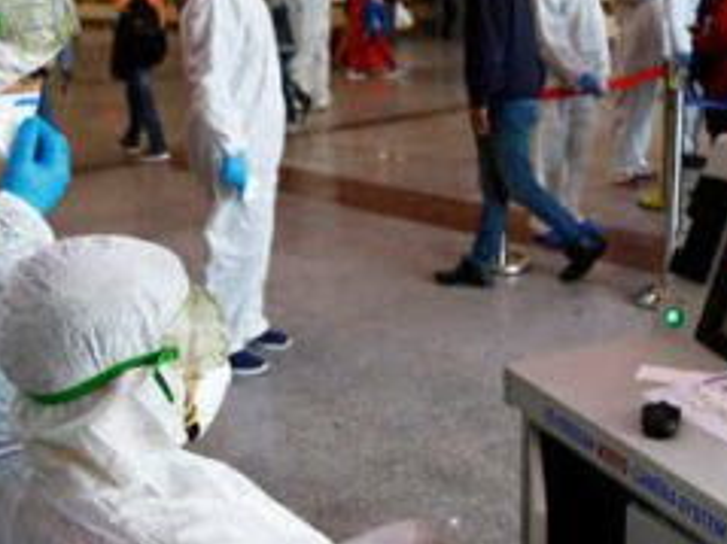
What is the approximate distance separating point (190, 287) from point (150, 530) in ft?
1.03

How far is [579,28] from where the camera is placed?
5.11 meters

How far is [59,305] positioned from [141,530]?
0.91 feet

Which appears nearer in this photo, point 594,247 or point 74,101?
point 594,247

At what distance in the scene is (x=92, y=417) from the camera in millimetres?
1204

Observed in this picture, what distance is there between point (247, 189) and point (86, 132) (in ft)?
19.3

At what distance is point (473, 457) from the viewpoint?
120 inches

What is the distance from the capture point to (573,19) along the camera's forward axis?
5116mm

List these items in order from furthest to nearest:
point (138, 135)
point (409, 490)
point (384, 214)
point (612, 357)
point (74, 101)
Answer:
point (74, 101) → point (138, 135) → point (384, 214) → point (409, 490) → point (612, 357)

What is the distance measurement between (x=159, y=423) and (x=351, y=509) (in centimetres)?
165

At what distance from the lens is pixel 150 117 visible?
25.0 ft

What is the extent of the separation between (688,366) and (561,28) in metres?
3.83

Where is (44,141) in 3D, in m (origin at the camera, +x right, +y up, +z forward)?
(-0.65, 0.27, 2.03)

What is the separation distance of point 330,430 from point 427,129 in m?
5.59

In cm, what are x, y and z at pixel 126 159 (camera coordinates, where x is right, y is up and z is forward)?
(-182, 89, 764)

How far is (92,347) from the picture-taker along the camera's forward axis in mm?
1195

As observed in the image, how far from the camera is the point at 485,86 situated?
418 cm

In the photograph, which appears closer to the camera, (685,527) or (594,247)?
(685,527)

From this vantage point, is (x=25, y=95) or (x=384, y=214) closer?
(x=25, y=95)

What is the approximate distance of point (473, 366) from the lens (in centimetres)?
371

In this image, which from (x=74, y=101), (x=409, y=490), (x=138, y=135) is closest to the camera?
(x=409, y=490)

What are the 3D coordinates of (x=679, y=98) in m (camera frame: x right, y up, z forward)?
(1.35, 0.74, 4.06)

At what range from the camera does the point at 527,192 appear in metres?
4.35
